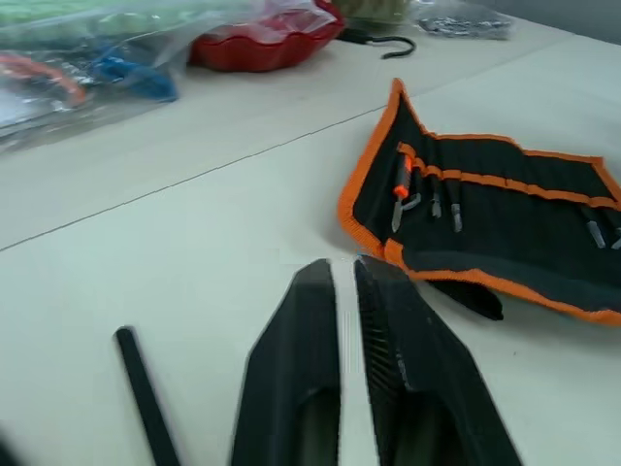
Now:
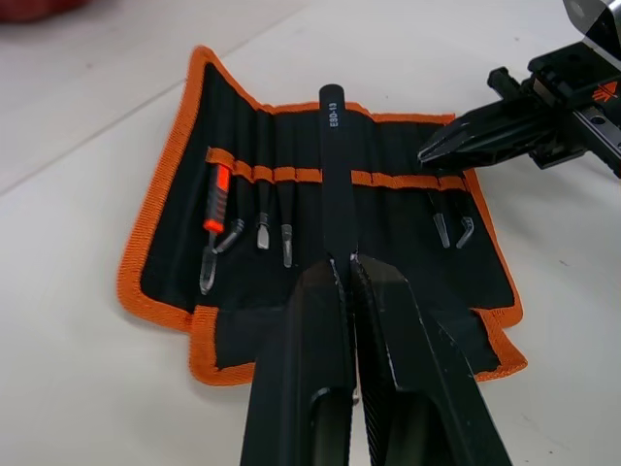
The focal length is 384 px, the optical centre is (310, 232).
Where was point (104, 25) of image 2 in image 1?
[309, 77]
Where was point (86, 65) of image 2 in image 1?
[299, 97]
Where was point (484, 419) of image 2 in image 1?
on the gripper
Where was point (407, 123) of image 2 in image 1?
[555, 158]
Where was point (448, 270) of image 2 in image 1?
[604, 260]
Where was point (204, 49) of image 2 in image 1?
[399, 80]
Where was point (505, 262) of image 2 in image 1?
out of view
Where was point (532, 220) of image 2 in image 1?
out of view
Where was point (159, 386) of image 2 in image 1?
hidden
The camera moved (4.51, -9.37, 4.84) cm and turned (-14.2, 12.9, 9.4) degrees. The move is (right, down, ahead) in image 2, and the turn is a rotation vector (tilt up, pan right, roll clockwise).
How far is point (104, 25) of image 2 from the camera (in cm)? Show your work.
Match in image 1: (309, 77)
Lens distortion: small
Without the rotation = (309, 77) rotated by (14.2, -12.9, -9.4) degrees = (174, -47)
Disparity in y = -47 - 25 = -72 px
Pixels from centre = -47 - 232 = -279 px
Depth = (focal length * move down - pixels from centre * move ahead) / disparity = (384 * (-9.37) - (-279) * 4.84) / (-72) = (-3598.08 - (-1350.36)) / (-72) = -2247.72 / (-72) = 31.2 cm
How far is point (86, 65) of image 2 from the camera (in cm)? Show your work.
Match in image 1: (299, 97)
Lens distortion: small
Without the rotation = (299, 97) rotated by (14.2, -12.9, -9.4) degrees = (168, -19)
Disparity in y = -19 - 65 = -84 px
Pixels from centre = -19 - 232 = -251 px
Depth = (focal length * move down - pixels from centre * move ahead) / disparity = (384 * (-9.37) - (-251) * 4.84) / (-84) = (-3598.08 - (-1214.84)) / (-84) = -2383.24 / (-84) = 28.4 cm
